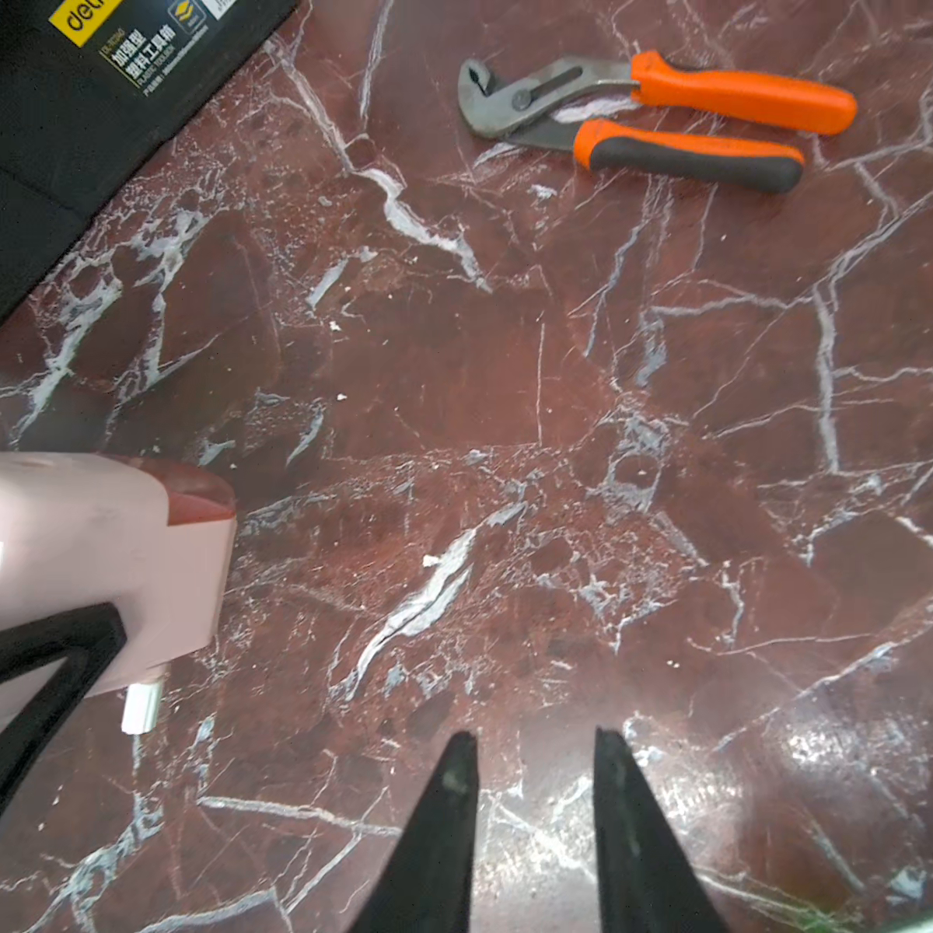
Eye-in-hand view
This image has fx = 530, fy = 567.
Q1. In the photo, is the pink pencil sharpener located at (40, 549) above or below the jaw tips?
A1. Above

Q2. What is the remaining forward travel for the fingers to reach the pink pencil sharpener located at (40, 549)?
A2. 5.9 cm

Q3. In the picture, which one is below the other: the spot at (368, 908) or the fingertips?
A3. The spot at (368, 908)

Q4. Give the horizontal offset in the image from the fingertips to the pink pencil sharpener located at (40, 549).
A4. Left by 14.1 cm

